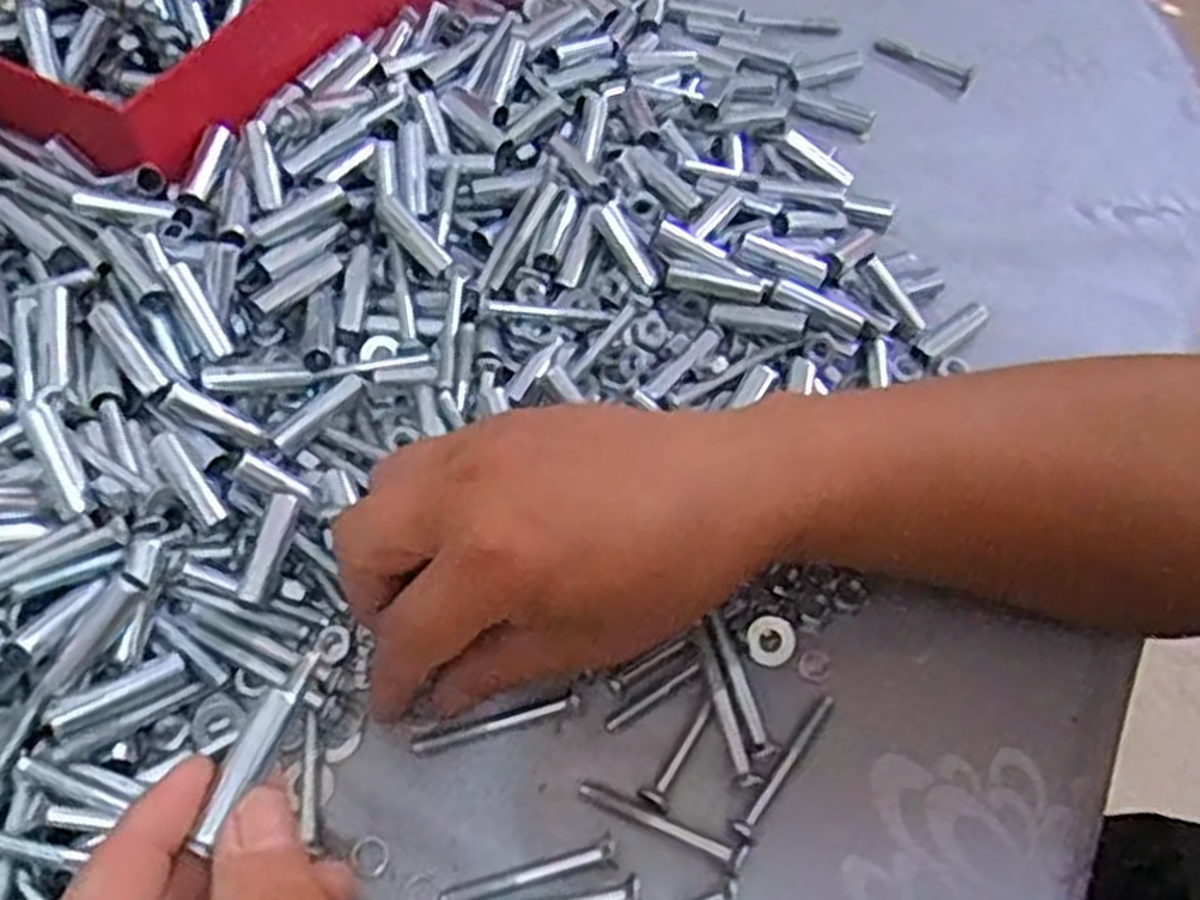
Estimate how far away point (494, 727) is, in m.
0.332
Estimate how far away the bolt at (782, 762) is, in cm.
33.1
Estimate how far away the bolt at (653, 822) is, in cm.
32.0
